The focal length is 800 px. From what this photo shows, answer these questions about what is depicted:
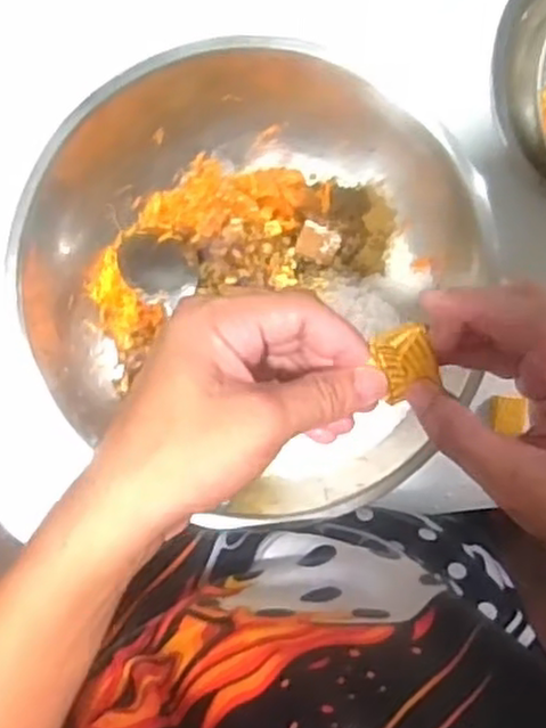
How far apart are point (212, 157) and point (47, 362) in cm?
19.2

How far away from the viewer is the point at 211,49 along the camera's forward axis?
1.747 feet

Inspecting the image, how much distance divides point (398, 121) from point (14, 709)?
1.400ft

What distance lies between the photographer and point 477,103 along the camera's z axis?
2.010 ft

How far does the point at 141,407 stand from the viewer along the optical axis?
30.4cm

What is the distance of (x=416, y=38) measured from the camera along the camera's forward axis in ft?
2.111

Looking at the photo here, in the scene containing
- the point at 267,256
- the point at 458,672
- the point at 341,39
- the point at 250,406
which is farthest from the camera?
the point at 341,39

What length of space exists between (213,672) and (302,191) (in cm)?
35.8

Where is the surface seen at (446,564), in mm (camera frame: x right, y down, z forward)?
(115, 133, 524)

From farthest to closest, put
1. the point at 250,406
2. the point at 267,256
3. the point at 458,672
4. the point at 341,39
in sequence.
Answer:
the point at 341,39 > the point at 267,256 > the point at 458,672 > the point at 250,406

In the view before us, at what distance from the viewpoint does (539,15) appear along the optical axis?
1.948ft

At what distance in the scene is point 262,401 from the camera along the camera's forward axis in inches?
11.65

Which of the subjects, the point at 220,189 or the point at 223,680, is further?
the point at 220,189

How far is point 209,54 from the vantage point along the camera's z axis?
0.536 meters

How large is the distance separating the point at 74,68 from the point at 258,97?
0.603 ft

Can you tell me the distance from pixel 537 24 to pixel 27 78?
0.389m

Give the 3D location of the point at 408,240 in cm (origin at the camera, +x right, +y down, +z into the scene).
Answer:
(10.0, -9.0, 58.9)

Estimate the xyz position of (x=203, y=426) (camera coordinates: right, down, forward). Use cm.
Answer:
(-2.5, 2.3, 29.4)

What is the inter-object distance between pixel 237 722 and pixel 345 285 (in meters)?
0.337

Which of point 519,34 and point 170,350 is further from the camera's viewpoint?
point 519,34

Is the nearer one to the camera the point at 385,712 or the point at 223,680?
the point at 385,712

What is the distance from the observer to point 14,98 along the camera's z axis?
0.642m

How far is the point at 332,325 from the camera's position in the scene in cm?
32.0
